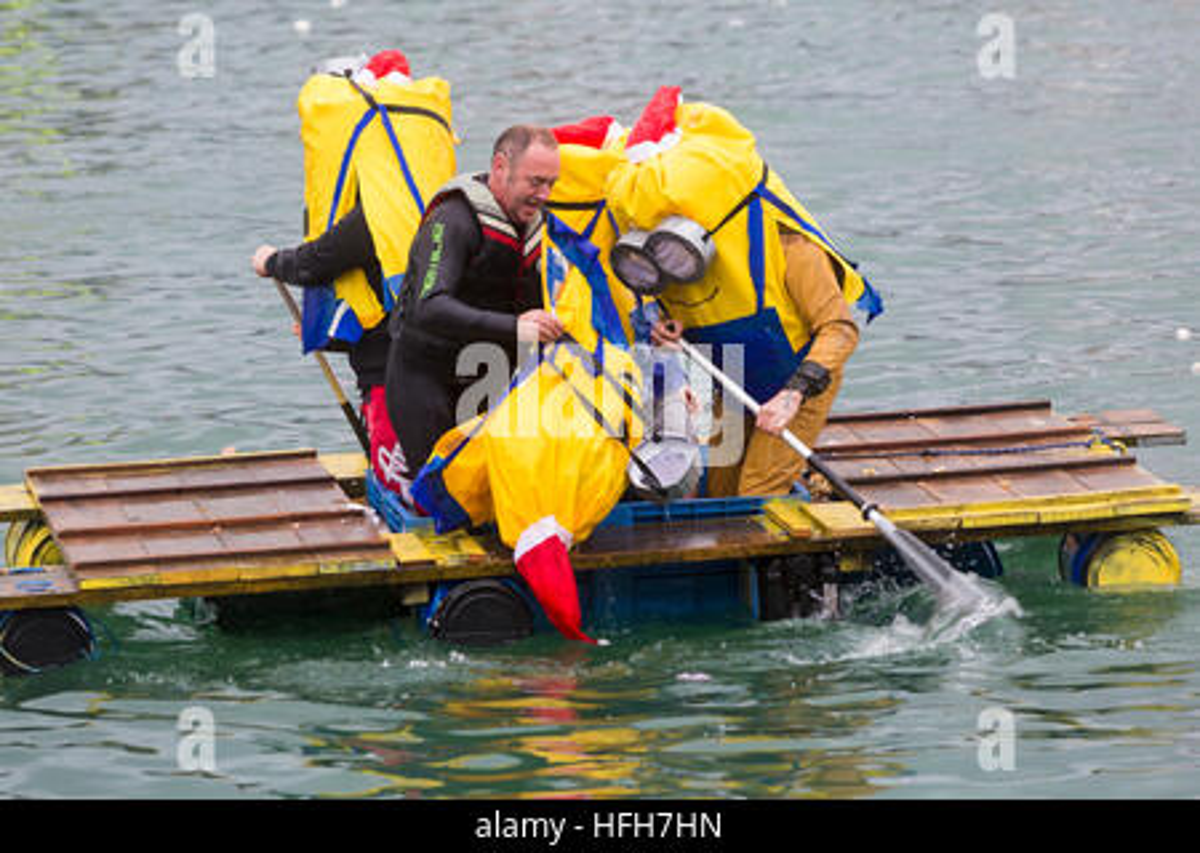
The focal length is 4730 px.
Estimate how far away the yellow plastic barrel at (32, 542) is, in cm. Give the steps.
Edge pixels: (3, 550), (59, 550)
Real size ≈ 22.6 cm
Apparent size = 59 − 3 = 56 px
Depth = focal length × real size / apparent size = 4730 × 22.6 / 56 = 1908.9 cm
